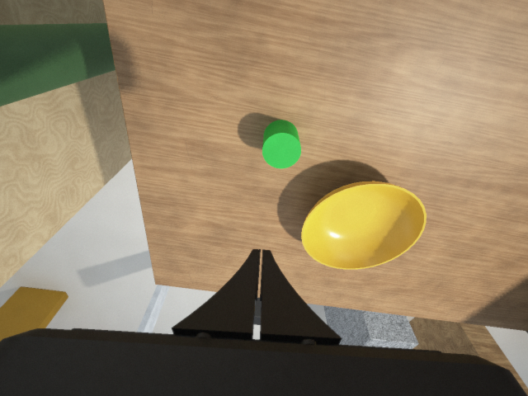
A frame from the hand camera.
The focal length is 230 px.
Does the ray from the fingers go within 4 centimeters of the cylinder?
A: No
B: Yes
B
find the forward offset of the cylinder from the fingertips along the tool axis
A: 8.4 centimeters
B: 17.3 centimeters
B
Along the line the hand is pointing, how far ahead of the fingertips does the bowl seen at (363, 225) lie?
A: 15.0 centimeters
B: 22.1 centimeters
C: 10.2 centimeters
B
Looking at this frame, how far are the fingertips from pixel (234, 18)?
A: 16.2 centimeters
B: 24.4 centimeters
B
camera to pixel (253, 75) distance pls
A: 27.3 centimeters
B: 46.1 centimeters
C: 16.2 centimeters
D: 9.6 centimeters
A
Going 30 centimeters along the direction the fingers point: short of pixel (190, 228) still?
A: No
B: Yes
A
